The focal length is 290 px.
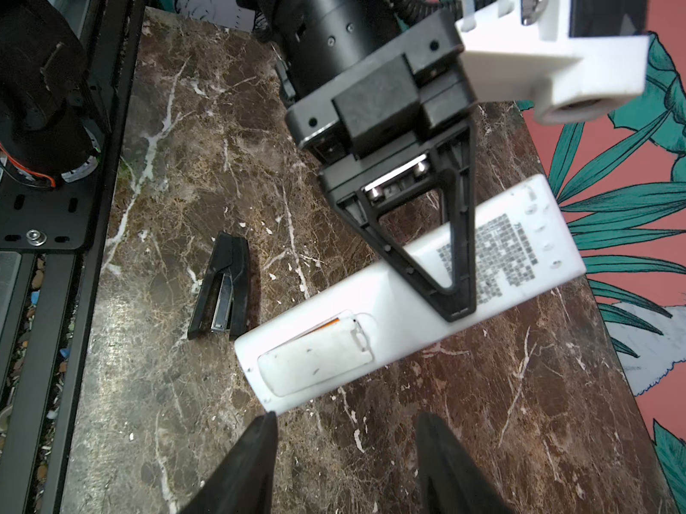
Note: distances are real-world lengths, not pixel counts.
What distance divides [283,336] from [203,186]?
0.262m

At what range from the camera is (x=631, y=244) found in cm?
48.4

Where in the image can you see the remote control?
[386, 312]

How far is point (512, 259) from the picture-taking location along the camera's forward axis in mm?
135

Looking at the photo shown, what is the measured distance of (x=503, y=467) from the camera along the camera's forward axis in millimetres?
335

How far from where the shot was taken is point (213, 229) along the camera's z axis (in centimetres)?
33.2

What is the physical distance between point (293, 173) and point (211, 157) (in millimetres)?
103

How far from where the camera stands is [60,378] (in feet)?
0.808

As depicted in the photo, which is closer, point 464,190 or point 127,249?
point 464,190

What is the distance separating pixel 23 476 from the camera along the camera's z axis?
0.216m

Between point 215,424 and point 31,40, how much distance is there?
1.008 ft

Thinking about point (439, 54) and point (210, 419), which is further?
point (210, 419)

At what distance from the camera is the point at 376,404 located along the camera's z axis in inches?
12.46

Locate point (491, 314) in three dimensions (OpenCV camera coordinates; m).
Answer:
(0.073, 0.027, 0.141)

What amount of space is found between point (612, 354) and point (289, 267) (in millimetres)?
531

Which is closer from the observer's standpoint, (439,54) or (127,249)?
(439,54)

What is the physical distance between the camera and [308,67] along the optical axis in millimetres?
129

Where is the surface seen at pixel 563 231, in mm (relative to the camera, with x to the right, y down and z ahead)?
(101, -11, 132)
